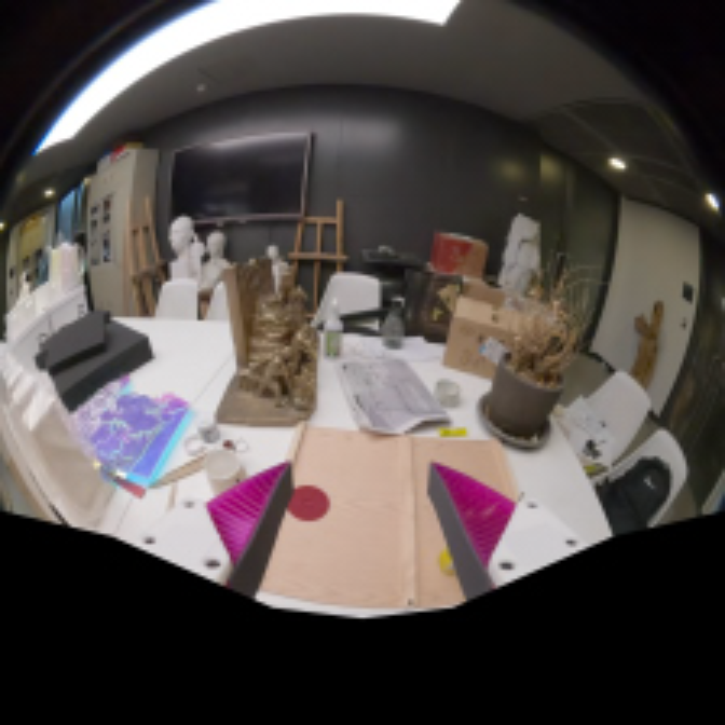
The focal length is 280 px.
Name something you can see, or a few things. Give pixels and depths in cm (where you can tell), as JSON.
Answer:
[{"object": "tan board", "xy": [351, 535], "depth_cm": 47.8}, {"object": "wooden structure", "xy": [279, 351], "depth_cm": 73.3}, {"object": "crowded table", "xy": [195, 487], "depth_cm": 51.2}, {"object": "colourful sheet", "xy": [137, 428], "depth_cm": 56.7}, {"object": "long ceiling light", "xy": [228, 27]}, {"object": "bottle", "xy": [393, 315], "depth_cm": 113.2}]

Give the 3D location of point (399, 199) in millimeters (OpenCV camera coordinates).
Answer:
(332, -1470, 2247)

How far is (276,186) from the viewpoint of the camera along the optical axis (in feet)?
6.834

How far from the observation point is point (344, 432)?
2.427 feet

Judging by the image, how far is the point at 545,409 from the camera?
66.5 cm

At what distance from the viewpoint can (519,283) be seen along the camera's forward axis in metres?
2.089

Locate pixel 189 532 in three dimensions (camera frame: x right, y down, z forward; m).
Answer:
(-0.062, 0.061, 0.072)

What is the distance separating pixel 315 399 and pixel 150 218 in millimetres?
2853

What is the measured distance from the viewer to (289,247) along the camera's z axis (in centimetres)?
244.3

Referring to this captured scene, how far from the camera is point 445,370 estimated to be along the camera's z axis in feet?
3.539

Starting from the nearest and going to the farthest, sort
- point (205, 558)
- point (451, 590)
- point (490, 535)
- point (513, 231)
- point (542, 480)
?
point (205, 558) → point (490, 535) → point (451, 590) → point (542, 480) → point (513, 231)

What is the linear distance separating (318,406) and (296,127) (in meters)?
2.571

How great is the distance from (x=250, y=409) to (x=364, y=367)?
1.445 ft

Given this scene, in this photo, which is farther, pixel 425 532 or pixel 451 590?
pixel 425 532

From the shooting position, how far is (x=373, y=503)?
1.816 feet

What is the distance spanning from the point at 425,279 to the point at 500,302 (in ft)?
3.926

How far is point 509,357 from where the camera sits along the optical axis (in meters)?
0.804

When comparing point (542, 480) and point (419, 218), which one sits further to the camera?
point (419, 218)
